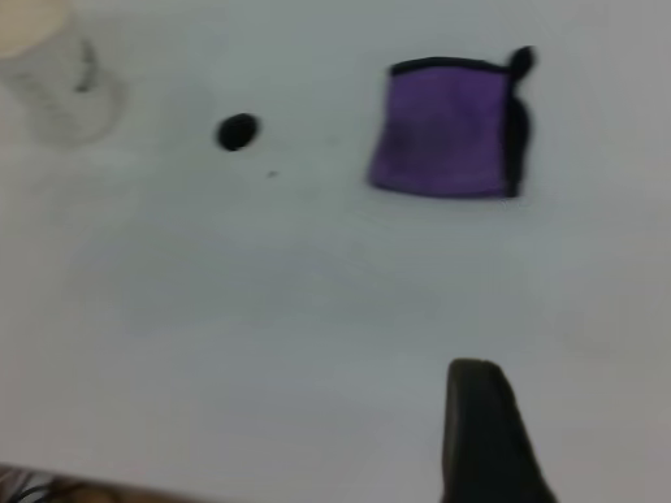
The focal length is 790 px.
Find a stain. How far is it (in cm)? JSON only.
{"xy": [238, 131], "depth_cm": 45.6}
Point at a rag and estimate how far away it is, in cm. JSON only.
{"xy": [447, 129], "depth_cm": 41.9}
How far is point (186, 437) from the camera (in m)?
0.367
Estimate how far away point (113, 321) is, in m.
0.407
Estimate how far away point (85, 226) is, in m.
0.443
